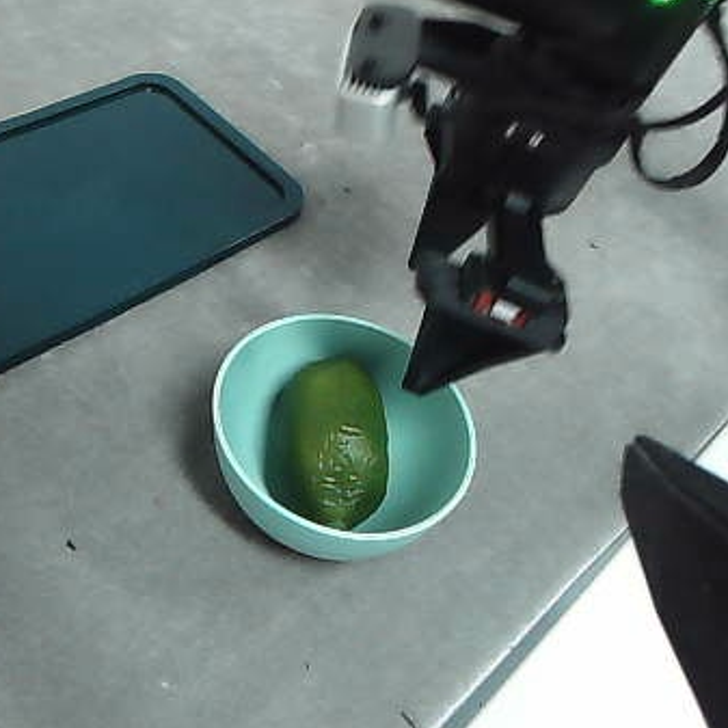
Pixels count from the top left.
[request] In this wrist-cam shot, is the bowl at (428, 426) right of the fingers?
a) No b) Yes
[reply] b
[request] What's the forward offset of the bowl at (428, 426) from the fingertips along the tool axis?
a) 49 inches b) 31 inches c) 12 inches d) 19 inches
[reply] c
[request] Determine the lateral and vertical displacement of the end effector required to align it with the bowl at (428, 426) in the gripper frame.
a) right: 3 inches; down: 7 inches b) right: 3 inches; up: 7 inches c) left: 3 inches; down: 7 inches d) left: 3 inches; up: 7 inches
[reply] a
